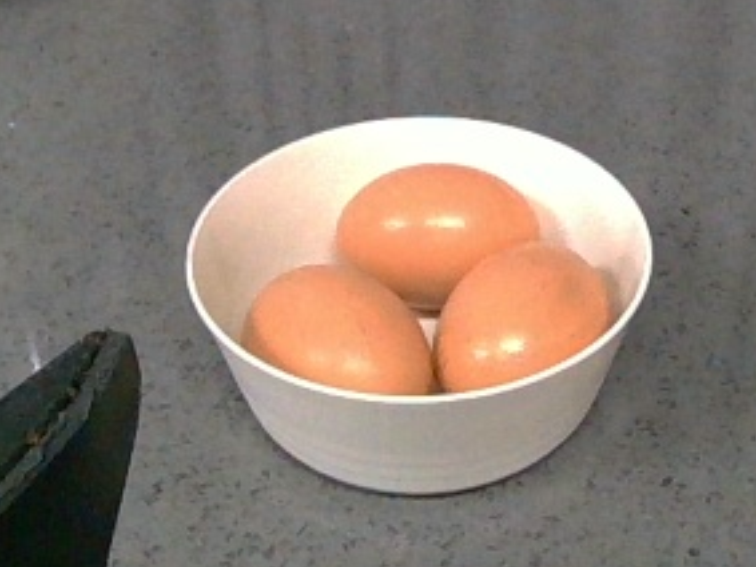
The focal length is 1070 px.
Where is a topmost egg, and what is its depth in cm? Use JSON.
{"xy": [420, 225], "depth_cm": 29.2}
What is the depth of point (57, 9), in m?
0.513
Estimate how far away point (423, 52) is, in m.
0.479
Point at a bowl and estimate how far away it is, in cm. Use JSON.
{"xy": [265, 225], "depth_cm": 29.6}
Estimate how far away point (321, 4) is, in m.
0.525
